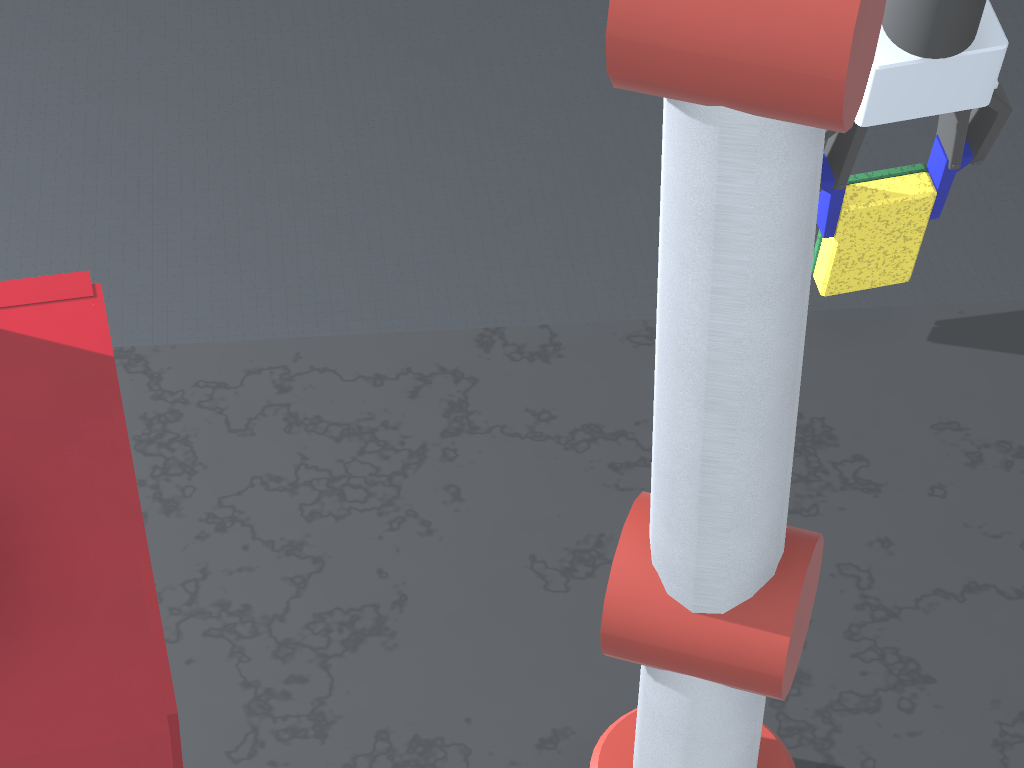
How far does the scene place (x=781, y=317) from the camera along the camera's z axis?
95.5 cm

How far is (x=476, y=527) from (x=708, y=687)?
11.55 inches

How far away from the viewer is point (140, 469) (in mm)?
1422

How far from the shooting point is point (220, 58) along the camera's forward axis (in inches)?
126.53

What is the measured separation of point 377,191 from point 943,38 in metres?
1.74

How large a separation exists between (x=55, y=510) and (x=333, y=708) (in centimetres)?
48.8

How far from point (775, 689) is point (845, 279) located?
0.46 m

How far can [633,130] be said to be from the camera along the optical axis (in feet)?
10.19

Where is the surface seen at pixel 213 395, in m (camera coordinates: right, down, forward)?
(-0.182, 0.007, 1.475)

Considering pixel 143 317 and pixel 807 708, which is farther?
pixel 143 317

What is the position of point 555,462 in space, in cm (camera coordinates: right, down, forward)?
(2.6, 4.7, 143.5)

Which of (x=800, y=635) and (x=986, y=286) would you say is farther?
(x=986, y=286)

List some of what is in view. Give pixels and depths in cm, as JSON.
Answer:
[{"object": "sponge", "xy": [875, 231], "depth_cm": 146.5}]

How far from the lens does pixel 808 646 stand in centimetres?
132.4

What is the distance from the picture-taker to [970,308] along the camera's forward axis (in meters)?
1.56

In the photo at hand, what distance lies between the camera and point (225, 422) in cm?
145.6

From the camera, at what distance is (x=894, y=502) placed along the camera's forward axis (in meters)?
1.42

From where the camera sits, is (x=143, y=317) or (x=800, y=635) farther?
(x=143, y=317)
